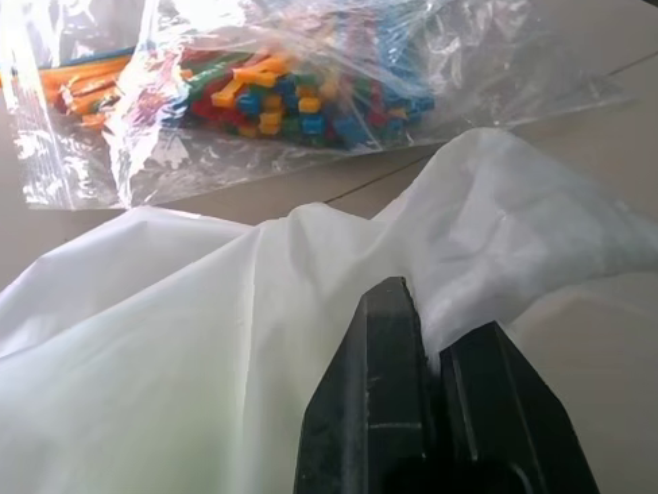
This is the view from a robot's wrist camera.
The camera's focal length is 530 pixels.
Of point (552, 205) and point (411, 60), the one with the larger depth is point (411, 60).
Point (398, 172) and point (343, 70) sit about 0.06 m from each other.
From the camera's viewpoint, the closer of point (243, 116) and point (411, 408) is point (411, 408).
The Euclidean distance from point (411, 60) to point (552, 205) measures 0.24 m.
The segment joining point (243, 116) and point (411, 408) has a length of 0.23 m.
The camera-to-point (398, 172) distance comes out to 0.28 m.
